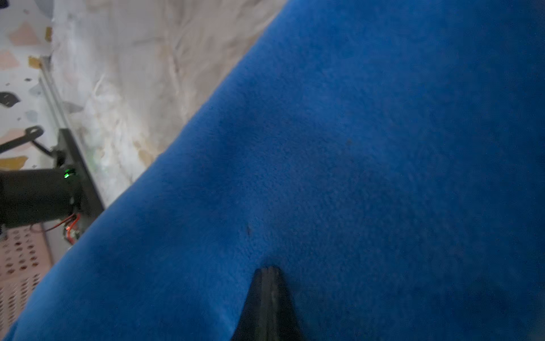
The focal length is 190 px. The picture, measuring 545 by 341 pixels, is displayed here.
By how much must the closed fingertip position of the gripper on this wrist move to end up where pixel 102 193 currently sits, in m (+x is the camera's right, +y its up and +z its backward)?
(-0.200, 0.024, -0.135)

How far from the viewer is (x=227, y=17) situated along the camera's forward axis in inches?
4.18

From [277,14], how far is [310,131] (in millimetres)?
55

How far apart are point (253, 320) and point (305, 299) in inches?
1.02

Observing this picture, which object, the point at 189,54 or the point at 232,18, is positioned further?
the point at 189,54

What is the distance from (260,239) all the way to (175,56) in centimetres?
13.0

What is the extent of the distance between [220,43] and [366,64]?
0.082m

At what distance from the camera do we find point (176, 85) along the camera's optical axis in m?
0.136

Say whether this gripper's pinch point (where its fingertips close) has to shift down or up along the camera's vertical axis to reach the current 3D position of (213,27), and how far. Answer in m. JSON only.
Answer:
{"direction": "up", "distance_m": 0.129}

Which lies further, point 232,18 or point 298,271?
point 232,18

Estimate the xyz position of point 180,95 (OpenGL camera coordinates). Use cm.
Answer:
(-6.2, 4.8, -13.4)

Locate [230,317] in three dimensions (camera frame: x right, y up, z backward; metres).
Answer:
(-0.018, -0.068, -0.094)

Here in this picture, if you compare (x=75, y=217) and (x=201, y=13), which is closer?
(x=201, y=13)

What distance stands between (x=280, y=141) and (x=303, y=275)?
2.12 inches

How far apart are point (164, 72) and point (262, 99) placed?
10.2 centimetres

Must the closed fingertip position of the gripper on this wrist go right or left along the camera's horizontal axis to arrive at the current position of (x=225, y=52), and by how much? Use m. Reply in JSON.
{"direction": "left", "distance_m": 0.025}

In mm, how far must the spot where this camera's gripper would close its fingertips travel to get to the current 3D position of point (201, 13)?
147

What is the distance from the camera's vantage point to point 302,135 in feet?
0.259

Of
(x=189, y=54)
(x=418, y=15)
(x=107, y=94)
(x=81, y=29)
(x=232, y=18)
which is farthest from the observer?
(x=81, y=29)

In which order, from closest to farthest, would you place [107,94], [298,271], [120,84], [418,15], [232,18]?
[418,15], [298,271], [232,18], [120,84], [107,94]

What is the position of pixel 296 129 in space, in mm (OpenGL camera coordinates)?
(12, 15, -80)

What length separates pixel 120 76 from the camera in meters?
0.186

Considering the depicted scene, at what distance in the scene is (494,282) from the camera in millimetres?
54

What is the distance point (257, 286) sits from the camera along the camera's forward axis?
0.077 meters

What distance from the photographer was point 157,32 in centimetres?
14.5

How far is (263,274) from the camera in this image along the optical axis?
86 millimetres

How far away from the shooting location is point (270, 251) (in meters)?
0.088
